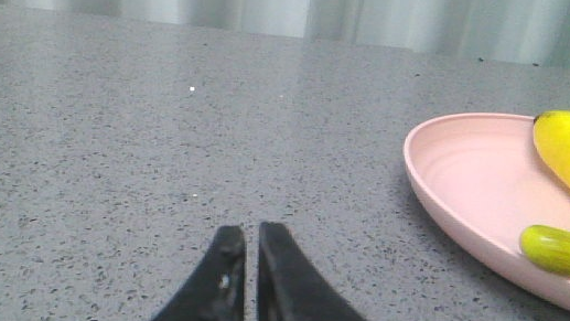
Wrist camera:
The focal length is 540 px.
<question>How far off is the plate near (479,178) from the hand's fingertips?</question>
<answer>0.27 m</answer>
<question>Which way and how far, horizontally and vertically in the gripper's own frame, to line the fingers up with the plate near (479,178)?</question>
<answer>0.15 m to the right, 0.07 m down</answer>
